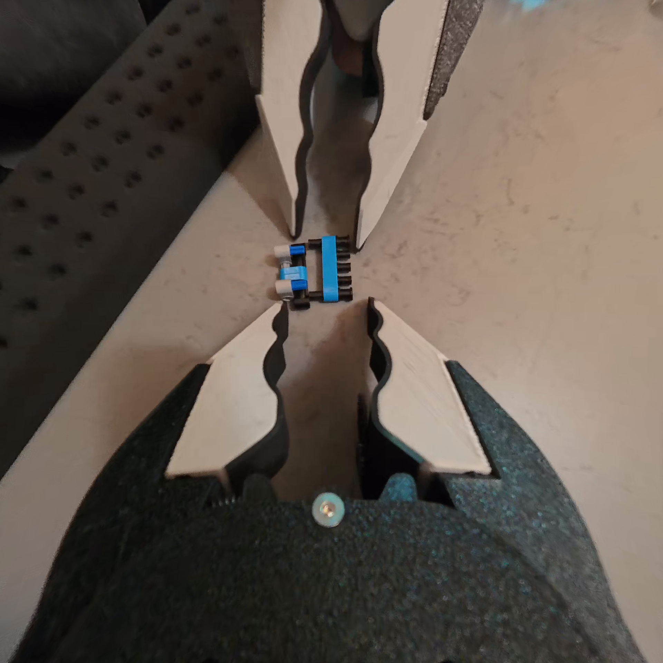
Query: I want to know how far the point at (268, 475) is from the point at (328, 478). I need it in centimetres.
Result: 6.9 centimetres
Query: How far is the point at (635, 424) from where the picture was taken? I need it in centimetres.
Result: 13.5 centimetres
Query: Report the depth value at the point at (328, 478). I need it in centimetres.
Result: 13.4 centimetres
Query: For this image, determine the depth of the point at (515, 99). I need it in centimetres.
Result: 18.7 centimetres
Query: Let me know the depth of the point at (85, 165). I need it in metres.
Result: 0.160 metres
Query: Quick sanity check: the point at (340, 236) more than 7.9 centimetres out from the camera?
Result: yes
